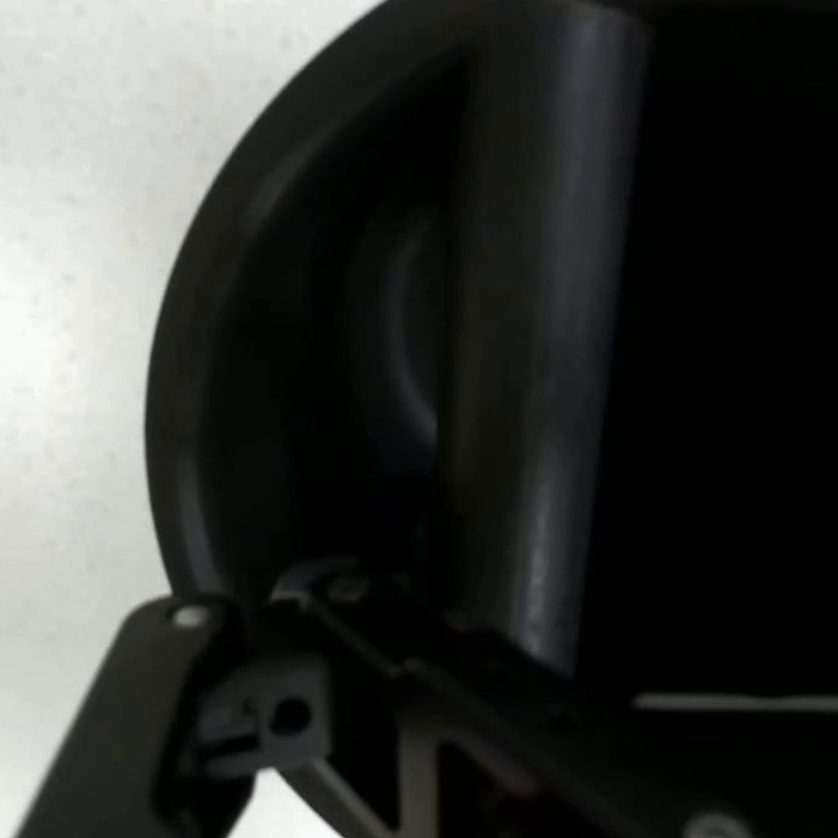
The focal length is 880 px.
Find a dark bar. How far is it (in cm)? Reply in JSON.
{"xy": [561, 62], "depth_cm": 11.5}
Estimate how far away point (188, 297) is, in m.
0.140
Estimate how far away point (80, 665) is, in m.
0.323
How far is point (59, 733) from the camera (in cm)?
33.3
